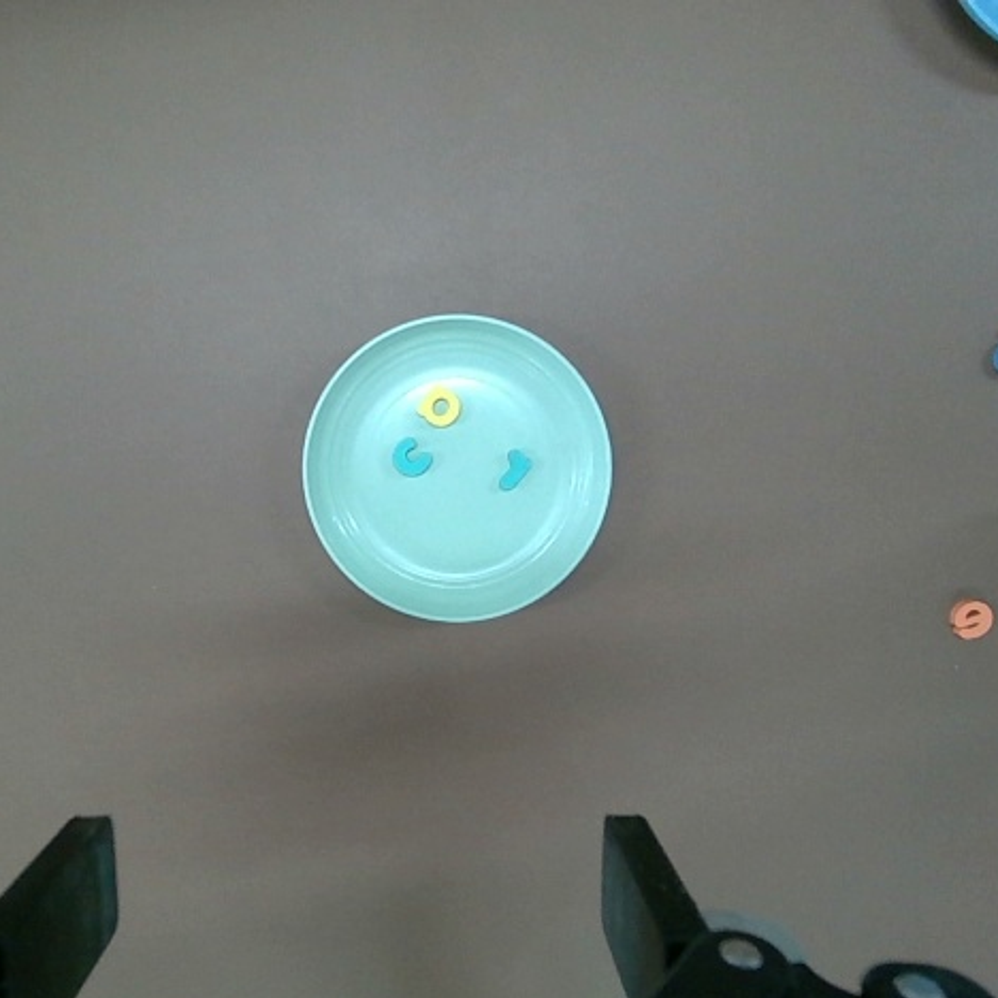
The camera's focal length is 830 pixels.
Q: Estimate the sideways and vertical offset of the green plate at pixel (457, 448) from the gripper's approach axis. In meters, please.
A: right: 0.038 and up: 0.076
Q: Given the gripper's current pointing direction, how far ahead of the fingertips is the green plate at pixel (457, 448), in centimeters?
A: 38.9
